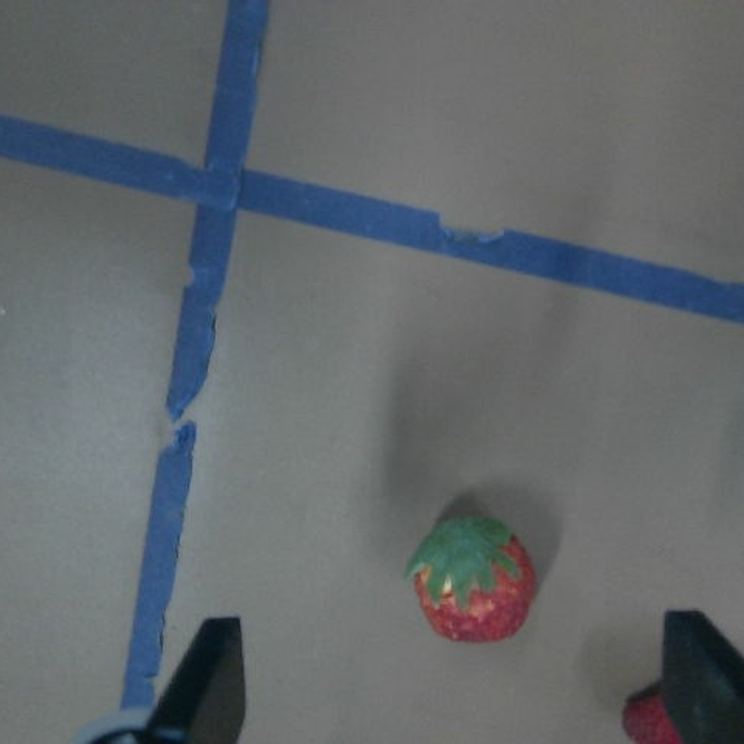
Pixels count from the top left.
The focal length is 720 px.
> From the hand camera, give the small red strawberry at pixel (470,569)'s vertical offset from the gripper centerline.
Up 0.7 cm
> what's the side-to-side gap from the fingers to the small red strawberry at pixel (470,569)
Right 0.7 cm
